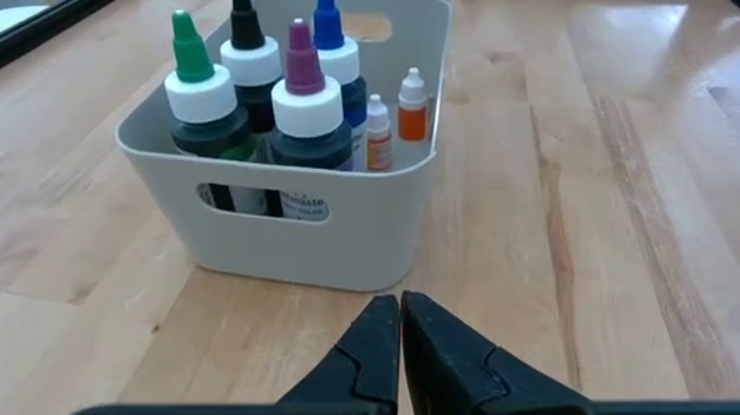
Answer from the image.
Find the depth of the spot at column 430, row 364. Report lengths in cm. No need to be exact. Number only.

8

the depth at the spot at column 621, row 32 in cm? No need to be exact. Number only.

46

Please tell me the depth of the spot at column 172, row 208 as seen from the camera. Report lengths in cm. No need to be exact. Number only.

20

Camera distance of the spot at column 505, row 206 in cm? No need to be exact. Number only.

27

